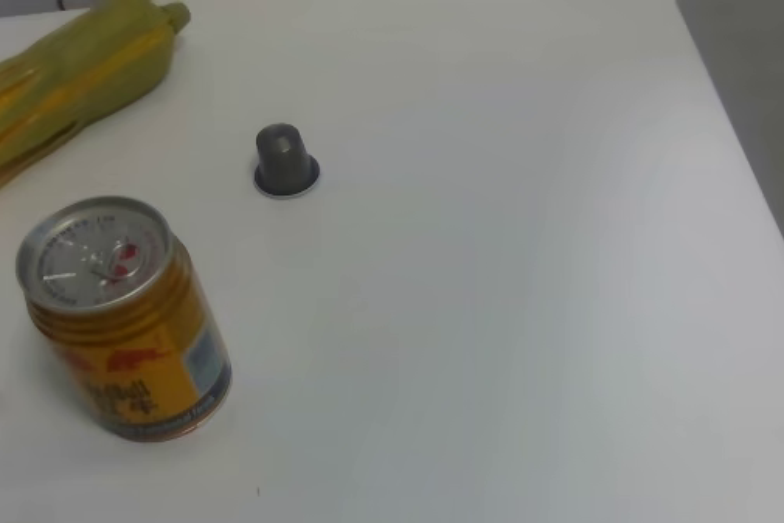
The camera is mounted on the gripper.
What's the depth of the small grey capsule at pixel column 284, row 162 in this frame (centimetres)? About 50.7 cm.
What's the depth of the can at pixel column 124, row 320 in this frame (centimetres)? About 36.3 cm.
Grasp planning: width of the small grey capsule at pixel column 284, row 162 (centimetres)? About 3.3 cm.
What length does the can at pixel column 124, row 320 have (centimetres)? About 10.8 cm.
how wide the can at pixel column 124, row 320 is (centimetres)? About 6.3 cm.
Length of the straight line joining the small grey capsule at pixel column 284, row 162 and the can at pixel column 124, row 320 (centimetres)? About 17.6 cm.
